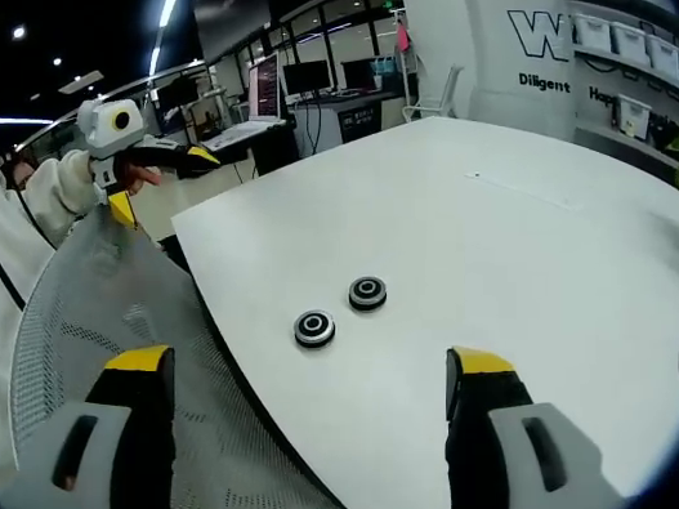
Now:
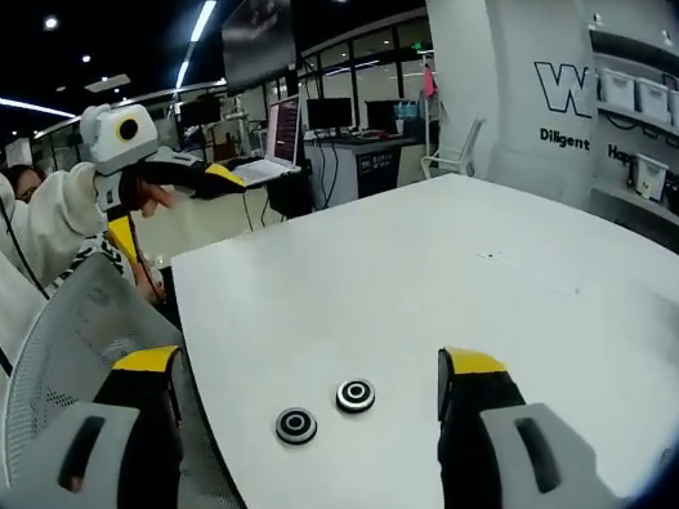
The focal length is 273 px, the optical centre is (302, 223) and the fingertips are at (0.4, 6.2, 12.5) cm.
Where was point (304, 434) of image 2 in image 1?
[323, 334]
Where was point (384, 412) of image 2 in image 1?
[397, 308]
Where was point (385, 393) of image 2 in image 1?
[395, 291]
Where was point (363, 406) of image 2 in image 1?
[376, 302]
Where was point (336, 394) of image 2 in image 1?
[349, 294]
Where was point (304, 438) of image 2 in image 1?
[322, 339]
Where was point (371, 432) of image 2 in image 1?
[386, 330]
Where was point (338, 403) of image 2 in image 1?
[351, 302]
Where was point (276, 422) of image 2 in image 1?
[294, 326]
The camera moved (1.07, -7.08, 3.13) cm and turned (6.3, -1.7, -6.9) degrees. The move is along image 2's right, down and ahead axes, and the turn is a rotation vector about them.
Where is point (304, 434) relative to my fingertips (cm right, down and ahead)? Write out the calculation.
Match in image 1: (323, 334)
Lens distortion: too large to triangulate
Depth by eye ≈ 21.3 cm
Right of the camera ≈ 0.2 cm
Down from the camera ≈ 21.1 cm
Offset = (right, down, depth) - fingertips = (0.2, 21.1, 21.3) - (0.4, 6.2, 12.5) = (-0.2, 14.9, 8.8) cm
If I closed now, would that point be between the fingertips? no
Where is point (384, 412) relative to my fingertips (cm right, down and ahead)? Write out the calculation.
Match in image 1: (397, 308)
Lens distortion: too large to triangulate
Depth by eye ≈ 23.9 cm
Right of the camera ≈ 9.1 cm
Down from the camera ≈ 21.0 cm
Offset = (right, down, depth) - fingertips = (9.1, 21.0, 23.9) - (0.4, 6.2, 12.5) = (8.7, 14.8, 11.4) cm
If I closed now, would that point be between the fingertips? no
